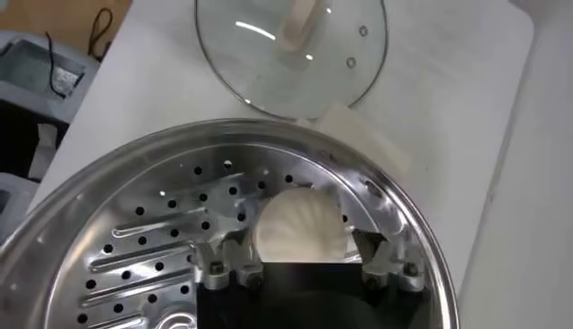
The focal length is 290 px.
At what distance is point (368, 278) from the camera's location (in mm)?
147

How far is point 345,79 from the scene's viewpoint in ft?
1.430

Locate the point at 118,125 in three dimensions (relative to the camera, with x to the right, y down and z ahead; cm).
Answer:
(-21.5, -5.1, 36.6)

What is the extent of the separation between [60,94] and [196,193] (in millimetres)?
888

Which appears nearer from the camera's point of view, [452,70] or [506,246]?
[506,246]

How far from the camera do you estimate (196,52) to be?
39.1 centimetres

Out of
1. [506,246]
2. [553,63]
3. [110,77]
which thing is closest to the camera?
[110,77]

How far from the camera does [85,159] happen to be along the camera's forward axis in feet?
1.168

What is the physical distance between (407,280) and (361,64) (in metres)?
0.368

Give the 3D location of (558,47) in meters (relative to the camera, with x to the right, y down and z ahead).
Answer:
(0.444, -0.195, 0.482)

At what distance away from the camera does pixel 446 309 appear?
23.4cm

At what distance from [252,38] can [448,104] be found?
329mm

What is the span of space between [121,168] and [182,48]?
0.797 feet

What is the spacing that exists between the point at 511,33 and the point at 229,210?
58.5cm

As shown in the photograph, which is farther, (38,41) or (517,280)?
(38,41)

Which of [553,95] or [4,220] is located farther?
[4,220]

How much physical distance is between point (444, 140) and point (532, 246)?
186 mm

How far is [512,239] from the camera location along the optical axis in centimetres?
42.3

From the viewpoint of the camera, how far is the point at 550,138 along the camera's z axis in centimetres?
43.2

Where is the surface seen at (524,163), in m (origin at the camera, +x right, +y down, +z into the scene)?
(0.367, -0.004, 0.454)

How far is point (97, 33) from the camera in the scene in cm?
104.3

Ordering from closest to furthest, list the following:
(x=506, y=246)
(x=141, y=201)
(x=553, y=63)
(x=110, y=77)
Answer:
1. (x=141, y=201)
2. (x=110, y=77)
3. (x=506, y=246)
4. (x=553, y=63)

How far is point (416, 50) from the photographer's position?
1.539 feet
